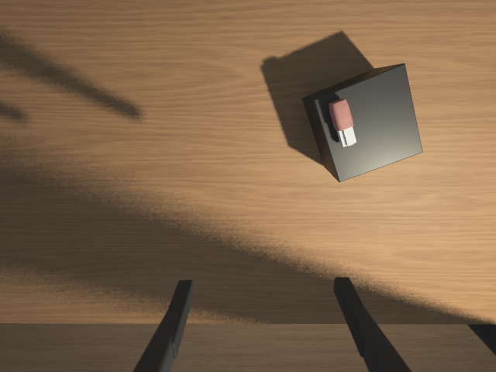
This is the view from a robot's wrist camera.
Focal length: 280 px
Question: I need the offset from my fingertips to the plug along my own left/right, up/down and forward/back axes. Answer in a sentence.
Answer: 6.8 cm right, 7.9 cm up and 10.2 cm forward to get there.

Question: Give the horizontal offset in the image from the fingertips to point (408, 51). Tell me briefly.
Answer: 14.8 cm right, more or less.

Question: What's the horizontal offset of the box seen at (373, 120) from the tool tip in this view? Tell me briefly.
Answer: Best guess: 9.8 cm right.

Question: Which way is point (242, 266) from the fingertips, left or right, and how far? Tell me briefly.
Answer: Best guess: 1.8 cm left.

